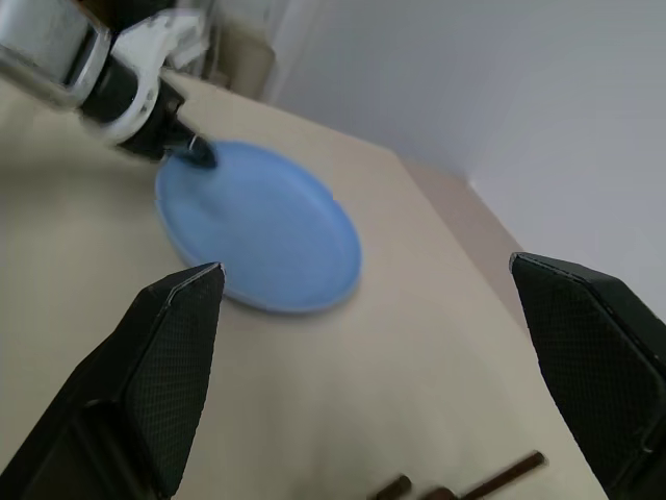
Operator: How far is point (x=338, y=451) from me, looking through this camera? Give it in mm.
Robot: Its depth is about 265 mm.
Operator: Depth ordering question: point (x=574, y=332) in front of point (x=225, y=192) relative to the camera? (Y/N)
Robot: Y
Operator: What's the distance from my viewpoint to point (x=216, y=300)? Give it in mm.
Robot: Around 97 mm.
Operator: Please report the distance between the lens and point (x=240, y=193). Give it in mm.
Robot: Roughly 416 mm from the viewpoint.
